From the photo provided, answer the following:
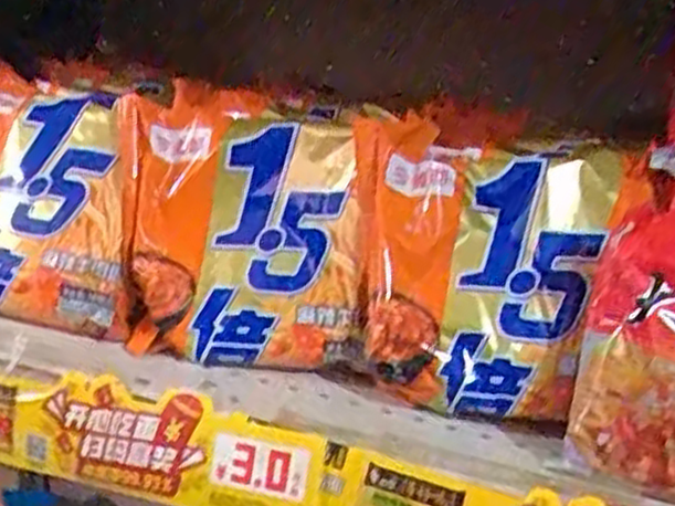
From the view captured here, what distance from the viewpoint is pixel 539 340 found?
1.518 feet

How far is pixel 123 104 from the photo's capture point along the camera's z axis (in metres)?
0.540

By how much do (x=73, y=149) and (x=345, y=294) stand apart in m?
0.202

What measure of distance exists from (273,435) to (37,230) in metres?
0.205

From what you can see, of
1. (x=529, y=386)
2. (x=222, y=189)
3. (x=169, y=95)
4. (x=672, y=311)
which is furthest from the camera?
(x=169, y=95)

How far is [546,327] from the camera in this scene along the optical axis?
46.3 cm

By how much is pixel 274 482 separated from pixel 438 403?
100 mm

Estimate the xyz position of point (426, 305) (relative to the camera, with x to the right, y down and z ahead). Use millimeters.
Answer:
(48, 28, 477)

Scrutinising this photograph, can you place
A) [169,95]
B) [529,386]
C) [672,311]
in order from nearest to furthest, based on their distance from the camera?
1. [672,311]
2. [529,386]
3. [169,95]

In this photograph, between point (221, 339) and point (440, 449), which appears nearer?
point (440, 449)

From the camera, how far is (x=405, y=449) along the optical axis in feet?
1.452

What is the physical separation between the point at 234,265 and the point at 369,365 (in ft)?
0.328

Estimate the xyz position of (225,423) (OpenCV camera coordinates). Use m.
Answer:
(-0.057, 0.087, 0.447)

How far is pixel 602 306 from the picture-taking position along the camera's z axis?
0.442m

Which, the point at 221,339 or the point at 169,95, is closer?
the point at 221,339

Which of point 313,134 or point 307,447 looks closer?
point 307,447

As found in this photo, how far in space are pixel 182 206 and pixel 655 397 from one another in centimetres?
27.4

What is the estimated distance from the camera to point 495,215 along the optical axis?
1.581 ft

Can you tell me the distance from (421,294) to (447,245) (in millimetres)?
30

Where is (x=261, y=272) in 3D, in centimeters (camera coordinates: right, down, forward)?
(-4.4, 1.1, 50.9)

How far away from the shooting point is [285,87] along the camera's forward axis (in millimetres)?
623

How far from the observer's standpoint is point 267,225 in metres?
0.519

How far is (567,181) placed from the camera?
1.616 ft
